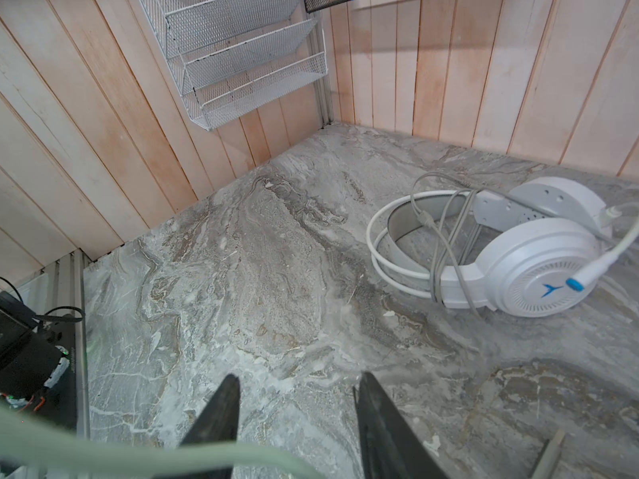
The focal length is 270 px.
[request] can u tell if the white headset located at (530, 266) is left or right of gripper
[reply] Pretty sure it's right.
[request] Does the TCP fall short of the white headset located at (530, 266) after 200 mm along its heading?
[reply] no
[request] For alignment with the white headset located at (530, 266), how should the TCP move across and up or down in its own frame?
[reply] Shift 198 mm right and 36 mm down.
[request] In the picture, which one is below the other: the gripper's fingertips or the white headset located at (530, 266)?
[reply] The gripper's fingertips appear below the white headset located at (530, 266) in the picture.
